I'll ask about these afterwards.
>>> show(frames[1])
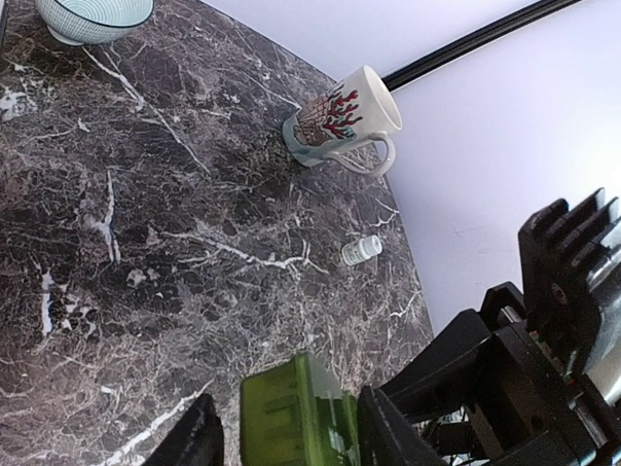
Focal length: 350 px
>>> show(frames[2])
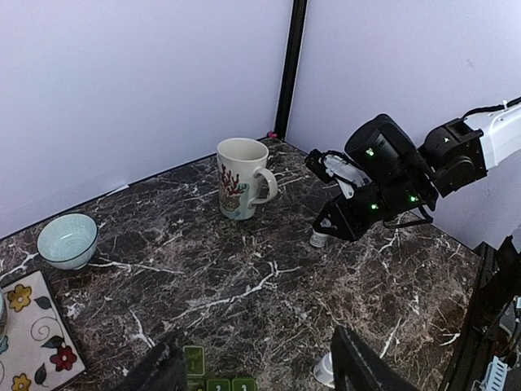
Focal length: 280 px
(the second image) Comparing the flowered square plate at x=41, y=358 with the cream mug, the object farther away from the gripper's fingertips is the cream mug.
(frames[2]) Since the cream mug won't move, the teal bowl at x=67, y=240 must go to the right in the image to meet it.
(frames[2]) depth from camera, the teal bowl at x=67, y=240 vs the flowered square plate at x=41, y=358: farther
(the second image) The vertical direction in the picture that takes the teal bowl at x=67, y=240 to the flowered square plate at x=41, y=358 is down.
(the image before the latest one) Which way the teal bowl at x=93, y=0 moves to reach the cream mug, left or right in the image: right.
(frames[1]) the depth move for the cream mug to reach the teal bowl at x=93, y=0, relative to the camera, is closer
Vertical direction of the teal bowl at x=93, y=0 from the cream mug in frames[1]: up
